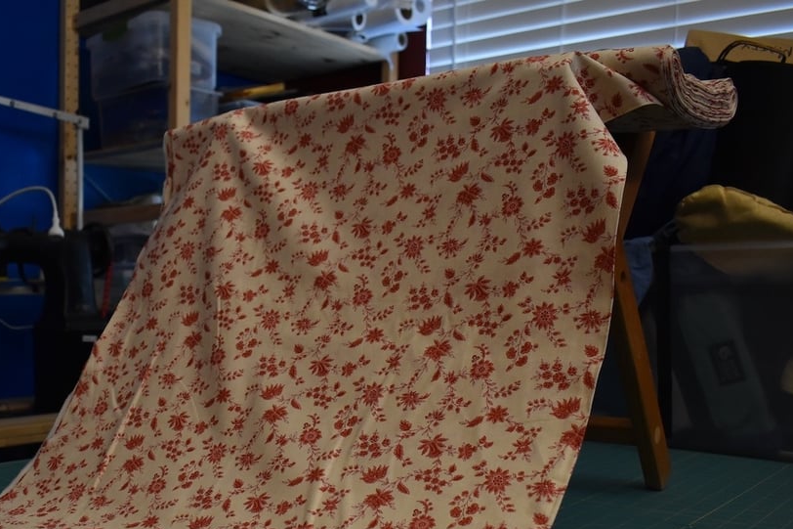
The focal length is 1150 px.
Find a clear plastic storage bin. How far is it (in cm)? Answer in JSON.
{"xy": [148, 56], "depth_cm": 229.9}
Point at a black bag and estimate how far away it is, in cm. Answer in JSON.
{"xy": [778, 129], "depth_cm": 171.6}
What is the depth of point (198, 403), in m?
1.363
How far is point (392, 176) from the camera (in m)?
1.351
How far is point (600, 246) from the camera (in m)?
1.168
